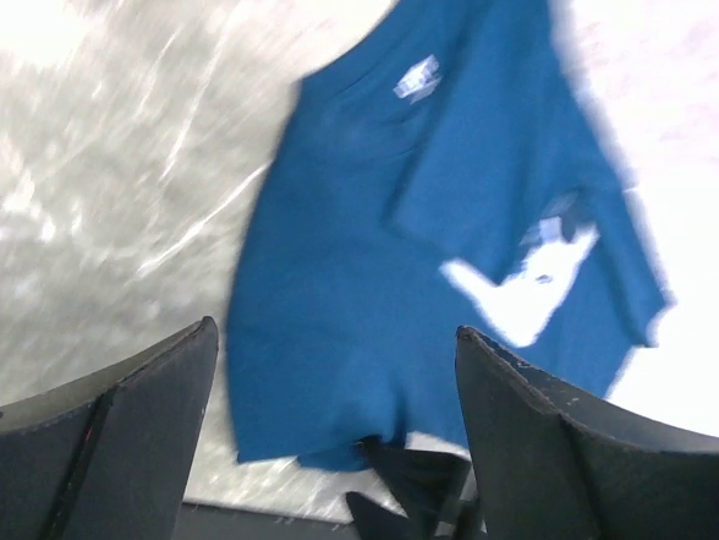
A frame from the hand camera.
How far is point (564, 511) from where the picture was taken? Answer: 72 millimetres
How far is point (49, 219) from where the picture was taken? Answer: 218 millimetres
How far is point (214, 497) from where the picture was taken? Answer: 313 millimetres
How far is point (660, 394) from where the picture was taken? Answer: 779 millimetres
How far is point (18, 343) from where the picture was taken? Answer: 223 millimetres
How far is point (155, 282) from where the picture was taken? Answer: 255 millimetres
